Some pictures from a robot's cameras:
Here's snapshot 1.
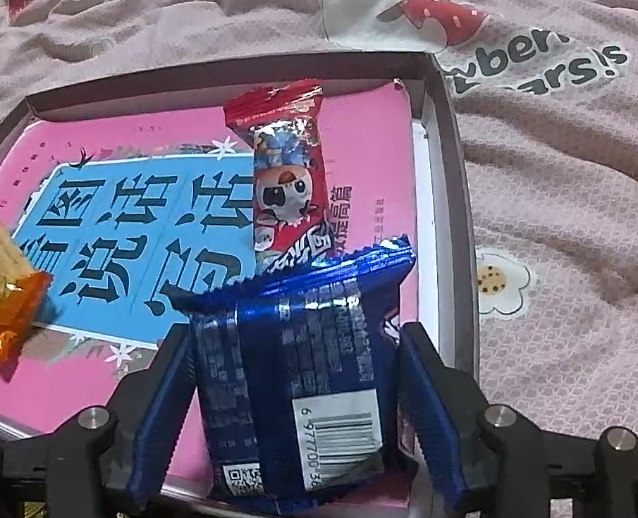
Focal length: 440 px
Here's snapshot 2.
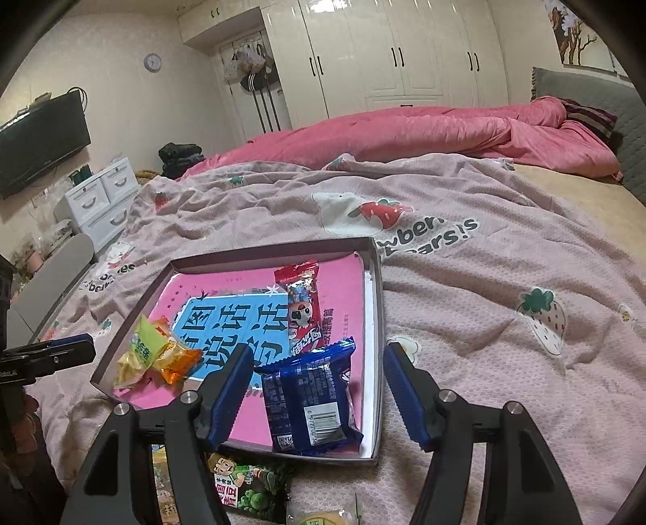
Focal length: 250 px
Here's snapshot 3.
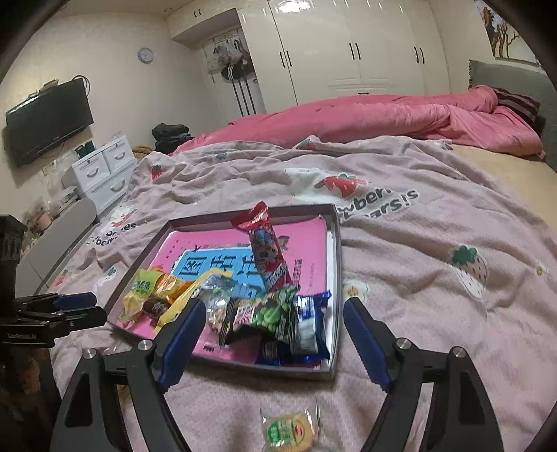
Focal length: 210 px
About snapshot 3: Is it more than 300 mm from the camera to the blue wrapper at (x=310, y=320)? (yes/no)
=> No
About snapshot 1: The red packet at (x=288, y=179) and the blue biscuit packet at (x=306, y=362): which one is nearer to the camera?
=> The blue biscuit packet
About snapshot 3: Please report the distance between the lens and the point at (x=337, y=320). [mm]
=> 172 mm
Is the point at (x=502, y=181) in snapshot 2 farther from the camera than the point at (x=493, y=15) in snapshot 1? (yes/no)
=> Yes
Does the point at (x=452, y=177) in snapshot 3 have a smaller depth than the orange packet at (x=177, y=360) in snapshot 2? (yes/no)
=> No
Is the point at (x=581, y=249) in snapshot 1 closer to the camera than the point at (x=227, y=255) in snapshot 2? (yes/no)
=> Yes
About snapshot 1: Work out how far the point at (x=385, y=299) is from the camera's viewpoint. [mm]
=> 116 mm
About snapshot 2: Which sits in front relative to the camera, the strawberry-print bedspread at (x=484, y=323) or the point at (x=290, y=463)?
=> The point at (x=290, y=463)
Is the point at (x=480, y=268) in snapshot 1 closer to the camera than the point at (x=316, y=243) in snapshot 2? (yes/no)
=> Yes
